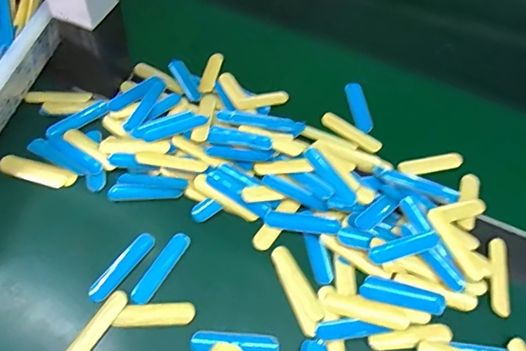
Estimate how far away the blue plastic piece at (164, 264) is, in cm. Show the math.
Opposite edges: (185, 234), (135, 303)
Physical span ≈ 6.8 cm
Span in pixels = √((185 - 135)² + (303 - 234)²) = 85 px
Focal length ≈ 460 px
Distance = focal length × physical span / span in pixels = 460 × 6.8 / 85 = 36.8 cm
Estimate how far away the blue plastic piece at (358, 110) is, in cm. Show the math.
Opposite edges: (350, 82), (366, 133)
Physical span ≈ 5.5 cm
Span in pixels = √((366 - 350)² + (133 - 82)²) = 53 px
Distance = focal length × physical span / span in pixels = 460 × 5.5 / 53 = 47.7 cm
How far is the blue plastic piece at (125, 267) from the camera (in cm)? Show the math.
Opposite edges: (151, 235), (91, 300)
Physical span ≈ 7.0 cm
Span in pixels = √((151 - 91)² + (300 - 235)²) = 88 px
Distance = focal length × physical span / span in pixels = 460 × 7.0 / 88 = 36.6 cm
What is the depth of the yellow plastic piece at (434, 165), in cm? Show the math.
Opposite edges: (399, 170), (463, 159)
Physical span ≈ 6.3 cm
Span in pixels = √((463 - 399)² + (170 - 159)²) = 65 px
Distance = focal length × physical span / span in pixels = 460 × 6.3 / 65 = 44.6 cm
